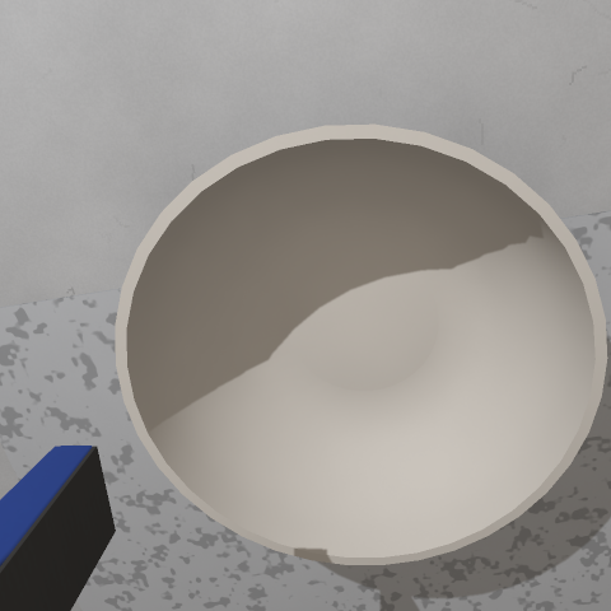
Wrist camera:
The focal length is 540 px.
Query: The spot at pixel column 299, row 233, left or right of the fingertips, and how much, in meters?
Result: 0.019 m left
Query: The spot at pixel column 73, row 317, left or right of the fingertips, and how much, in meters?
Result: 0.098 m left
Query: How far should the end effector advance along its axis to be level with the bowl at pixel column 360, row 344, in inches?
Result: about 3.3 in
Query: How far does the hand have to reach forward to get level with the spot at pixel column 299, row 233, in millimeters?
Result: about 83 mm
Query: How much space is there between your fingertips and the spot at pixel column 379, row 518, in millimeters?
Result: about 85 mm
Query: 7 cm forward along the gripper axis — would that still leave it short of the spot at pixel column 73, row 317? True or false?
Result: true
